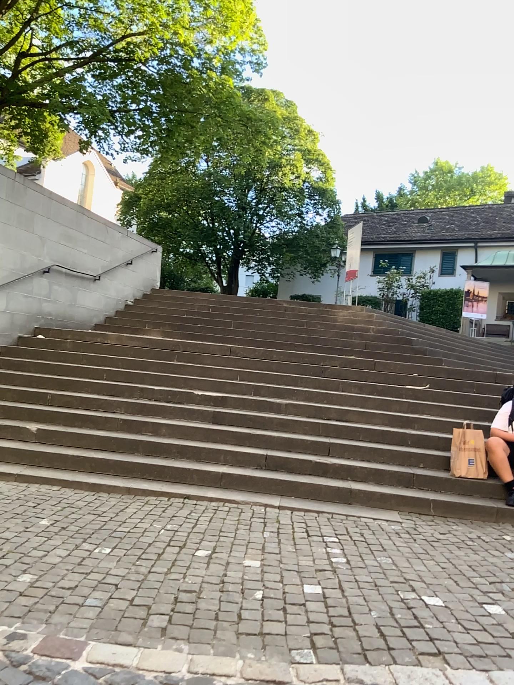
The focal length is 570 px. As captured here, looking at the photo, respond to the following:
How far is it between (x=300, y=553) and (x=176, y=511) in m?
1.18

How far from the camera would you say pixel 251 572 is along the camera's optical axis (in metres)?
3.34

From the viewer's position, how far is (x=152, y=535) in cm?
385

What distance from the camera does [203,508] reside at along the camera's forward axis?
15.0ft

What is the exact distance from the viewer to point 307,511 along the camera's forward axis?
15.3 ft

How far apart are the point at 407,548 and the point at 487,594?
72 cm

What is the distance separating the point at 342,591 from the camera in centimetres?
318

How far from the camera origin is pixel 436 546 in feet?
13.3

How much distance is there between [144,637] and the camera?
2.56 meters

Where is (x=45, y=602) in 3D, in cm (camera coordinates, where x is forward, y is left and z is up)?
(281, 104, -132)

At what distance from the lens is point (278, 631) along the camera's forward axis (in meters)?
2.70

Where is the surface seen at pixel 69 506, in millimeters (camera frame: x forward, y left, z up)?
(4344, 1424, -1304)

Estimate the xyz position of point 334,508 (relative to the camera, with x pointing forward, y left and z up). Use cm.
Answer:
(480, -66, -146)

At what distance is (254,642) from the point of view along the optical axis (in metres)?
2.60
